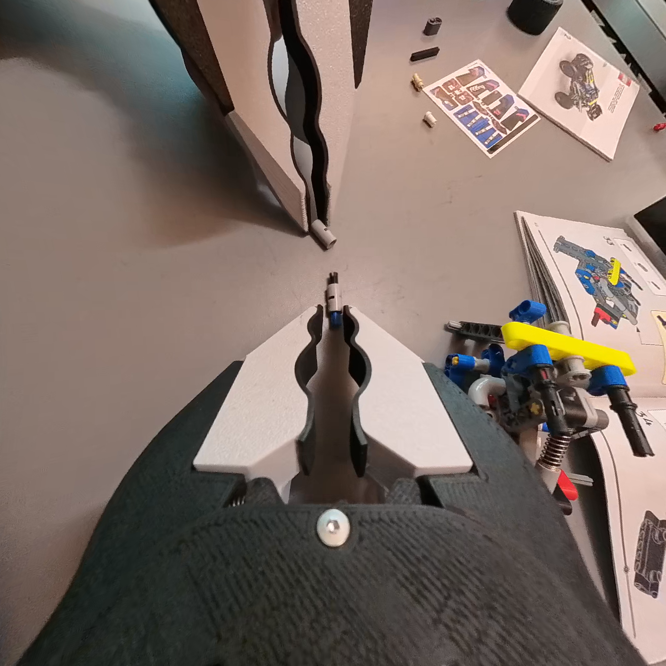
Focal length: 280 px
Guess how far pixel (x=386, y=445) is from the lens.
0.068 m
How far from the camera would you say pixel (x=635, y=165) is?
0.260 m
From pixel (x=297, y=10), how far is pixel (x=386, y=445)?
0.164 m
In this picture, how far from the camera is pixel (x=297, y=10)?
0.112 m
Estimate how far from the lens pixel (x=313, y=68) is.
0.124 m
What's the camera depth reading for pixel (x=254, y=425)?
0.072 m
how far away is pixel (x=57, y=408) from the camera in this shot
0.119 m
